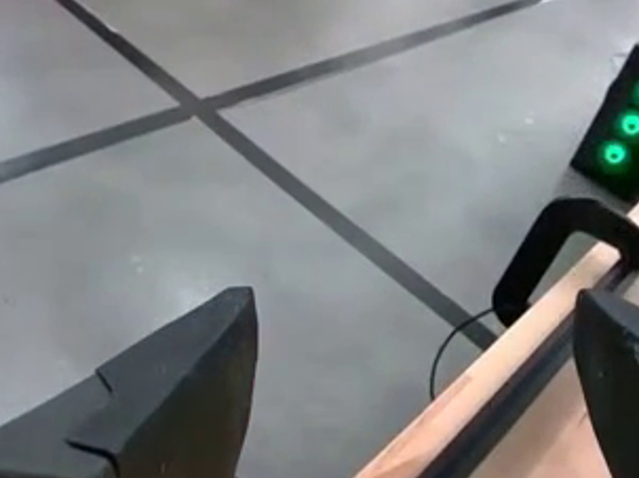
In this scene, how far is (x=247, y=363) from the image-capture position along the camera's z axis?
0.330 feet

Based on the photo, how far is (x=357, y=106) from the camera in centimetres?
239.0

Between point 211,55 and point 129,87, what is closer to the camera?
point 129,87

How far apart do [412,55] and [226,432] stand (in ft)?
9.302

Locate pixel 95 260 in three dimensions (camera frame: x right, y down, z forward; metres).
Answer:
(-0.514, 0.047, 1.616)

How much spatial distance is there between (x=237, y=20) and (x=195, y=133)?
0.828 meters

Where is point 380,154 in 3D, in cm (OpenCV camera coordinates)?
(20.1, -27.5, 219.8)

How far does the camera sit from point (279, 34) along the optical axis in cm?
265.6

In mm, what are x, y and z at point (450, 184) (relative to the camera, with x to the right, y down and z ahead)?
(420, -177, 2159)

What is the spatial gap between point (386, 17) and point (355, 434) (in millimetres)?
2112

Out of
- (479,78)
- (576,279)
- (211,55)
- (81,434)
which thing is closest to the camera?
(81,434)

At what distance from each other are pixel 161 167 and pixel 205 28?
0.885 m

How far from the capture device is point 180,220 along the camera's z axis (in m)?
1.782

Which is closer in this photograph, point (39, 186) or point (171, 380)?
point (171, 380)

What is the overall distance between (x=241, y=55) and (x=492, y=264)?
1.210m

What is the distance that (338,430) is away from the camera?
4.684ft

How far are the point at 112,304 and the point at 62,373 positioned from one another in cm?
20.0

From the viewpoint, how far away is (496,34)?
3140mm

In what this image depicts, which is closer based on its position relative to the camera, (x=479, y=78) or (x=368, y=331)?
(x=368, y=331)

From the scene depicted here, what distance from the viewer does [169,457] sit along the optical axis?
0.070 metres

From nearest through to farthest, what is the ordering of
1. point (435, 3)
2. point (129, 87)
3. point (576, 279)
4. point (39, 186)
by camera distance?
point (576, 279) → point (39, 186) → point (129, 87) → point (435, 3)

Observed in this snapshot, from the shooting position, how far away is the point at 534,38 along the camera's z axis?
3.197 m

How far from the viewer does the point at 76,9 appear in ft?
8.065
